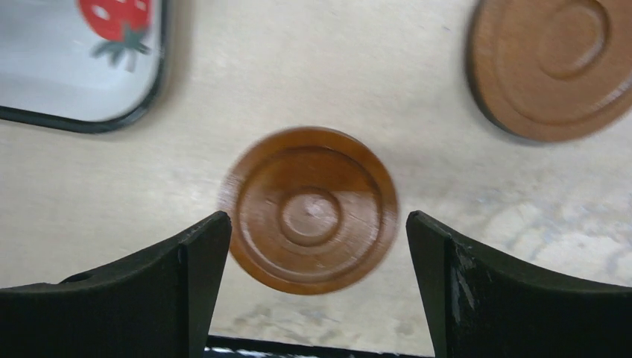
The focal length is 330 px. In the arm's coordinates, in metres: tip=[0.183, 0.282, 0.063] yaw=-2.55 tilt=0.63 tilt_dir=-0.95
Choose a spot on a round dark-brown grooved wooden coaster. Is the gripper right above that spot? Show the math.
Round dark-brown grooved wooden coaster: pixel (308, 195)
Going straight down, the gripper lands at: (320, 187)
Error right in the image ~ -0.008 m
Error up in the image ~ -0.006 m
Image right, in the arm's axes = (cos(yaw), sin(yaw)) = (cos(-2.55), sin(-2.55)) = (-0.830, -0.558)
Image up, in the arm's axes = (-sin(yaw), cos(yaw)) = (0.558, -0.830)
Move = error right * image right + error up * image up = -0.008 * (-0.830, -0.558) + (-0.006) * (0.558, -0.830) = (0.003, 0.009) m
Target = tip + move = (0.183, 0.282) + (0.003, 0.009) = (0.186, 0.291) m
Length of the move = sqrt(0.003**2 + 0.009**2) = 0.009 m
Lined up (within 0.02 m)? 0.009 < 0.02, so yes
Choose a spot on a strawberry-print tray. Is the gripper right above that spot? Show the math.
Strawberry-print tray: pixel (82, 46)
Going straight down, the gripper lands at: (320, 187)
Error right in the image ~ -0.126 m
Error up in the image ~ 0.079 m
Image right, in the arm's axes = (cos(yaw), sin(yaw)) = (cos(-2.55), sin(-2.55)) = (-0.830, -0.558)
Image up, in the arm's axes = (-sin(yaw), cos(yaw)) = (0.558, -0.830)
Move = error right * image right + error up * image up = -0.126 * (-0.830, -0.558) + 0.079 * (0.558, -0.830) = (0.149, 0.005) m
Target = tip + move = (0.183, 0.282) + (0.149, 0.005) = (0.332, 0.287) m
Length of the move = sqrt(0.149**2 + 0.005**2) = 0.149 m
Lined up (within 0.02 m)? 0.149 >= 0.02, so no
